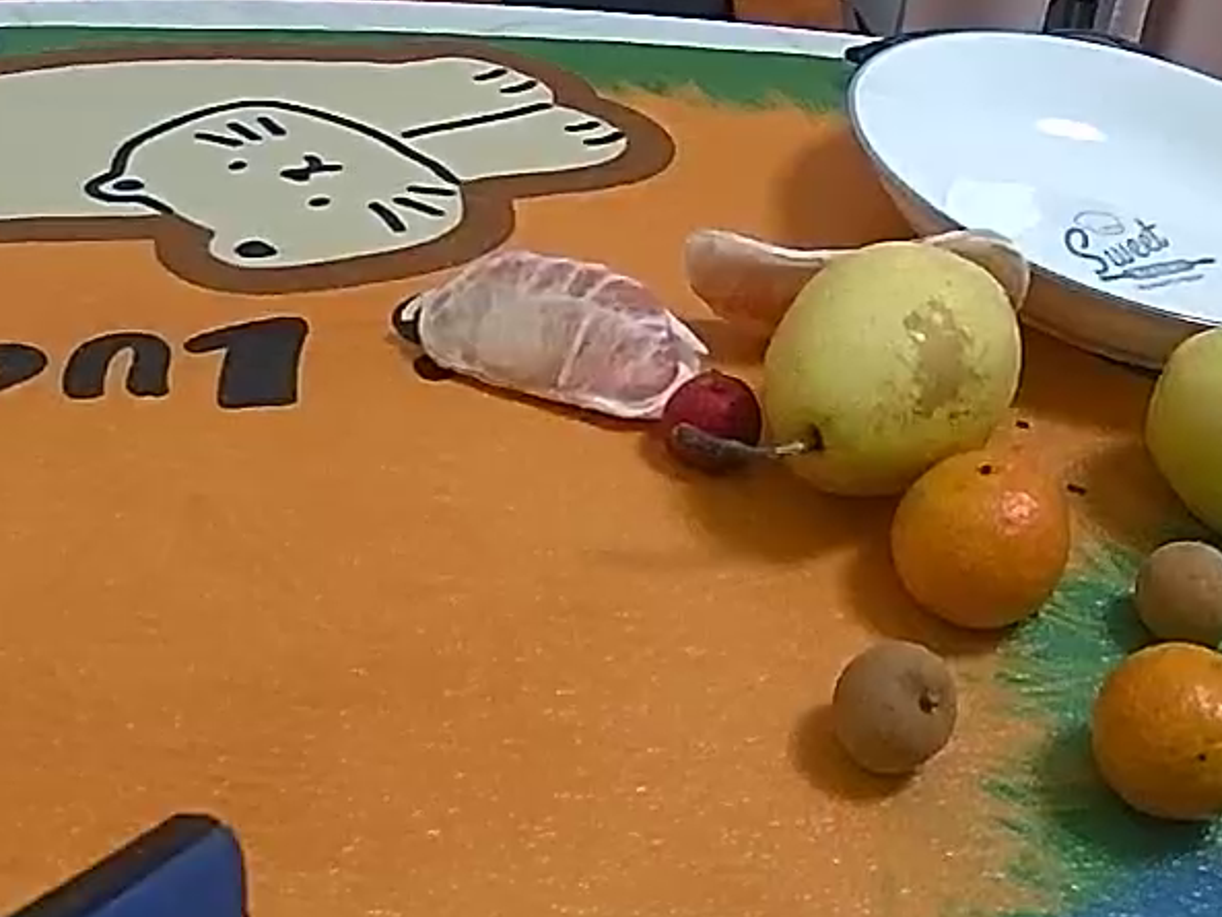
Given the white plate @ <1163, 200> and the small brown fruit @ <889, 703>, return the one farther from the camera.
the white plate
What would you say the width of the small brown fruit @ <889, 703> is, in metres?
0.026 m
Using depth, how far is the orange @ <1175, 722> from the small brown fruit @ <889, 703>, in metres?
0.061 m
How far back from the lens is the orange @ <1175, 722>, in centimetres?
31.1 cm
